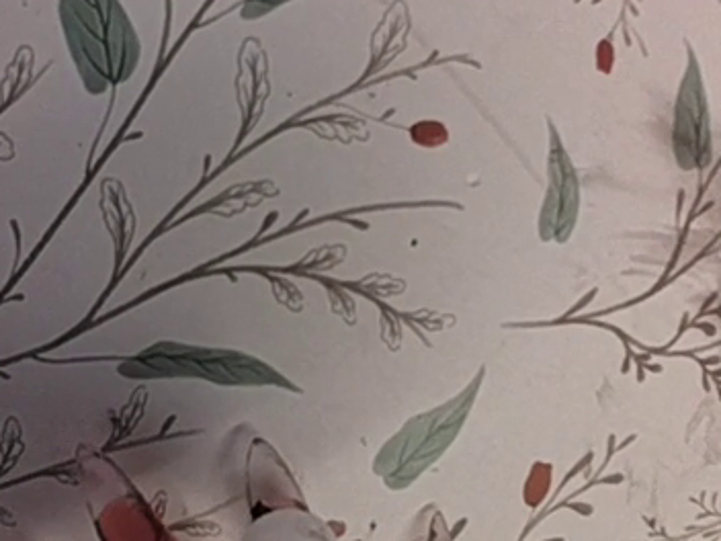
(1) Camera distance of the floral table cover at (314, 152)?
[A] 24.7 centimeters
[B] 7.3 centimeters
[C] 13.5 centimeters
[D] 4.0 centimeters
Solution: C
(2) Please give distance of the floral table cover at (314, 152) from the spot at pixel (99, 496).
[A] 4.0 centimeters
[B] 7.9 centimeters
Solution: B
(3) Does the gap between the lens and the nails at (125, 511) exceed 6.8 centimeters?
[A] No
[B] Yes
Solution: B
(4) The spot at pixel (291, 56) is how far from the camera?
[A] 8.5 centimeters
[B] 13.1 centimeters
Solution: B
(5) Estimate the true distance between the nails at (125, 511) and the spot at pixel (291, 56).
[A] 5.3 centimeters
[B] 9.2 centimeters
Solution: B
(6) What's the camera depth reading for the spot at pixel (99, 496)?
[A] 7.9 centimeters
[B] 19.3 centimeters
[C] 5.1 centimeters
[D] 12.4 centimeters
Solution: D
